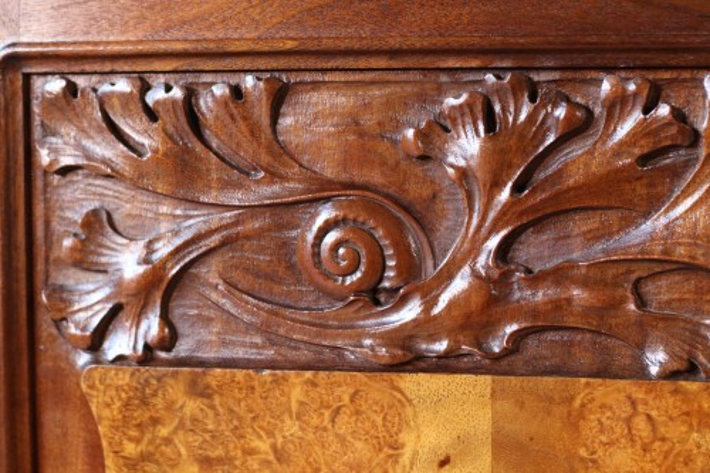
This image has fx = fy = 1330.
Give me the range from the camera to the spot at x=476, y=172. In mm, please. 615 mm.
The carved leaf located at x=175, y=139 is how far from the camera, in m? 0.640 m.
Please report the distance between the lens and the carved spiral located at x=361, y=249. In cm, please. 62.5 cm.
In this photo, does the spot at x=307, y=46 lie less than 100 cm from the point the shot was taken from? Yes.
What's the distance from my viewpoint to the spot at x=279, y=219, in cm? 63.6 cm.
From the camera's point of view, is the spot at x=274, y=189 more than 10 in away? Yes.
